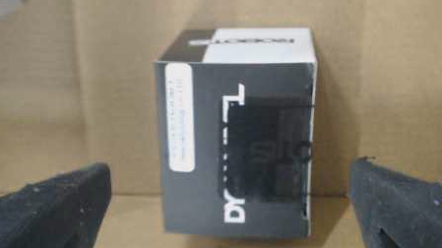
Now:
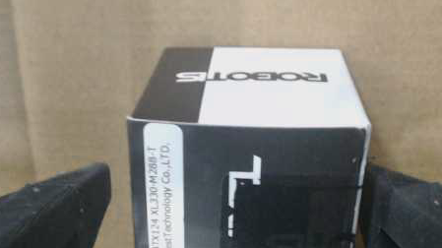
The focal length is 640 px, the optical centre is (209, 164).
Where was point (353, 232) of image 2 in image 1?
[310, 141]
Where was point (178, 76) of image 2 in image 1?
[191, 42]
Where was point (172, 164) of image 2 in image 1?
[185, 92]
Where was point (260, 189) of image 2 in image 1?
[244, 108]
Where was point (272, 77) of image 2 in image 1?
[255, 41]
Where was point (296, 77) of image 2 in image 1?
[272, 40]
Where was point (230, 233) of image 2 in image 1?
[225, 142]
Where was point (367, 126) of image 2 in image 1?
[314, 62]
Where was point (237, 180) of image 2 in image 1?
[229, 102]
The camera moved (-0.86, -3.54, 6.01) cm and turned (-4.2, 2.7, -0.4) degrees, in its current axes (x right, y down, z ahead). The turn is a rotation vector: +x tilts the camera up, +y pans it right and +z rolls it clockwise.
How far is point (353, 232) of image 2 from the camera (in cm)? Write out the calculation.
Same point in image 1: (310, 141)
Lens distortion: small
Without the rotation = (310, 141) rotated by (4.2, -2.7, 0.4) degrees = (280, 95)
Disparity in y = 95 − 232 = -137 px
Pixels from centre = 95 − 164 = -69 px
Depth = (focal length × move down − pixels from centre × move ahead) ÷ disparity = (640 × (-3.54) − (-69) × 6.01) ÷ (-137) = (-2265.6 − (-414.69)) ÷ (-137) = -1850.91 ÷ (-137) = 13.5 cm
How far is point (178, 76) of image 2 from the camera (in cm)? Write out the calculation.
Same point in image 1: (191, 42)
Lens distortion: small
Without the rotation = (191, 42) rotated by (4.2, -2.7, 0.4) degrees = (161, -8)
Disparity in y = -8 − 76 = -84 px
Pixels from centre = -8 − 164 = -172 px
Depth = (focal length × move down − pixels from centre × move ahead) ÷ disparity = (640 × (-3.54) − (-172) × 6.01) ÷ (-84) = (-2265.6 − (-1033.72)) ÷ (-84) = -1231.88 ÷ (-84) = 14.7 cm
